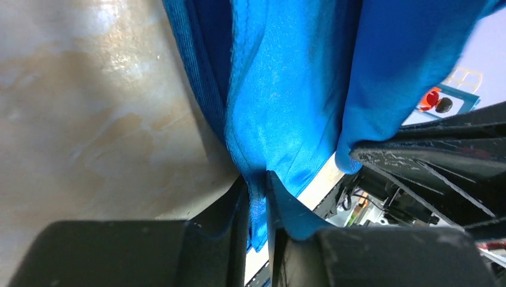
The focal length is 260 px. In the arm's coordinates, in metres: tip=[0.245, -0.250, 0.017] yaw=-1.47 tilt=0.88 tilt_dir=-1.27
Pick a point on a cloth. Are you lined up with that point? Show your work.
Cloth: pixel (329, 56)
Spot straight below the gripper: (257, 177)
Error right in the image ≈ 0.059 m
Error up in the image ≈ 0.054 m
Image right, in the arm's axes = (cos(yaw), sin(yaw)) = (cos(-1.47), sin(-1.47)) = (0.101, -0.995)
Image up, in the arm's axes = (-sin(yaw), cos(yaw)) = (0.995, 0.101)
Move = error right × image right + error up × image up = 0.059 × (0.101, -0.995) + 0.054 × (0.995, 0.101) = (0.060, -0.053) m
Goal = tip + move = (0.245, -0.250) + (0.060, -0.053) = (0.305, -0.303) m
Length of the move = √(0.060² + (-0.053)²) = 0.080 m
Lined up (within 0.02 m)? 0.080 ≥ 0.02, so no
